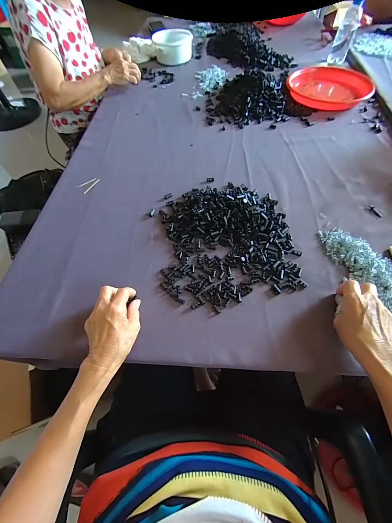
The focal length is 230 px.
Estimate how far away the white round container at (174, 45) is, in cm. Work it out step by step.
Edge pixels: (151, 39), (193, 39)
Real span ≈ 17.6 cm
Apparent span = 193 - 151 = 42 px
Distance from the camera = focal length × real span / apparent span = 230 × 17.6 / 42 = 96.4 cm
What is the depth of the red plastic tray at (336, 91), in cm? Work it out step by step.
Edge pixels: (286, 85), (375, 90)
Real span ≈ 28.8 cm
Apparent span = √((375 - 286)² + (90 - 85)²) = 89 px
Distance from the camera = focal length × real span / apparent span = 230 × 28.8 / 89 = 74.4 cm
